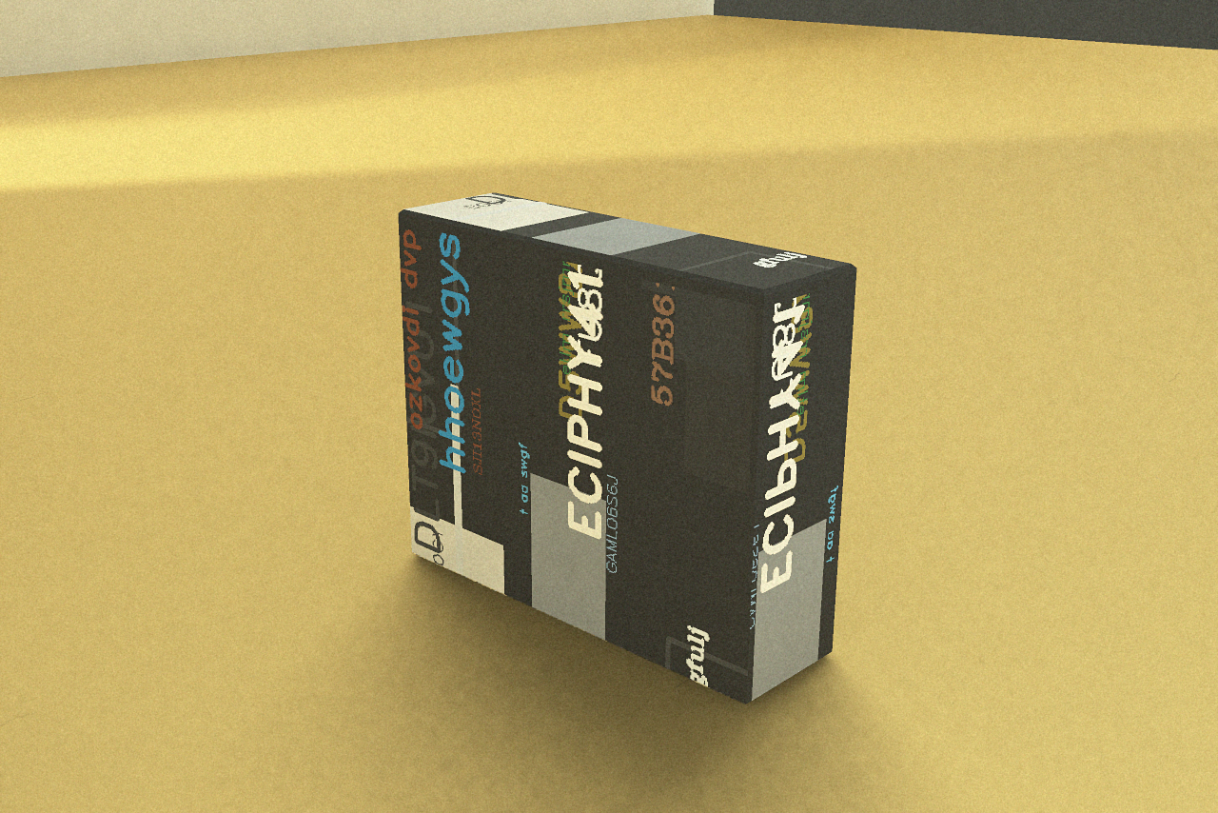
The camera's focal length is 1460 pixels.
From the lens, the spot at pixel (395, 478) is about 357mm away.
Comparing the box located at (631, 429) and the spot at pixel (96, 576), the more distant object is the spot at pixel (96, 576).
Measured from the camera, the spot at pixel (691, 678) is 265mm away.
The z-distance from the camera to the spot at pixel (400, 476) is 358mm.
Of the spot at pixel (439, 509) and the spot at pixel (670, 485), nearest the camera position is the spot at pixel (670, 485).
